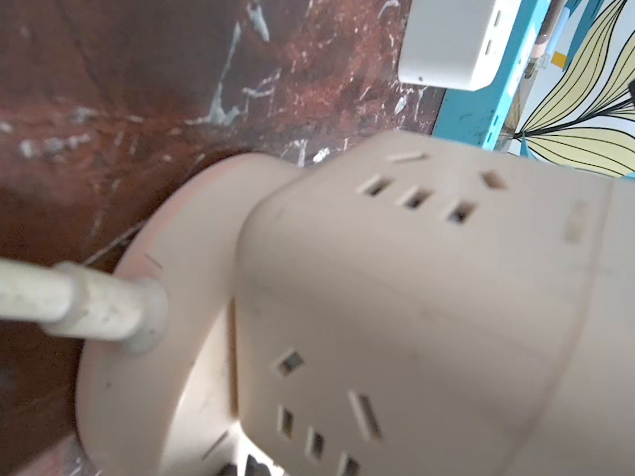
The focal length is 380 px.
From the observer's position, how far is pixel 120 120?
6.7 centimetres

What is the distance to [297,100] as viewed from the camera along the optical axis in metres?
0.118

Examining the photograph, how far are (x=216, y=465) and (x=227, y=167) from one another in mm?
65

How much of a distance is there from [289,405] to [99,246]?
1.88 inches

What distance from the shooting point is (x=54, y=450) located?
0.244ft

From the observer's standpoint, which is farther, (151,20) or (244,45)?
(244,45)

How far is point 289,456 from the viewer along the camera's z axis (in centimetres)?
7.6

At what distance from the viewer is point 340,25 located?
0.413 ft

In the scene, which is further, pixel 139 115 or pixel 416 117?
pixel 416 117

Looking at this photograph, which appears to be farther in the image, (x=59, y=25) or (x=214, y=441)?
(x=214, y=441)

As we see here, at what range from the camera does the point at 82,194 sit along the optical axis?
2.52 inches

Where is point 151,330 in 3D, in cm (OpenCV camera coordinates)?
(-3.1, 1.6, 6.5)

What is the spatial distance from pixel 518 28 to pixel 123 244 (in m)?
0.247

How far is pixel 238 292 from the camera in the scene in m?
0.067

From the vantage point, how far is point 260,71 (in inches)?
3.89

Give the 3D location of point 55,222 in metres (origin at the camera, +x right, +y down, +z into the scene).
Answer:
(-0.047, -0.003, 0.061)

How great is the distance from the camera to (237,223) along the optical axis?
77mm

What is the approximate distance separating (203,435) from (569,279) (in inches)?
2.63

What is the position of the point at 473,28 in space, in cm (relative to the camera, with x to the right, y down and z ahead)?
(5.6, -7.3, 16.2)

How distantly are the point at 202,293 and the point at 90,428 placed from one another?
0.040 m

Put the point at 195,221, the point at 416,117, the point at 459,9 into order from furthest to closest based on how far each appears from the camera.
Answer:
the point at 416,117 > the point at 459,9 > the point at 195,221

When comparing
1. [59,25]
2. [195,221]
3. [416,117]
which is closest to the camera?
[59,25]
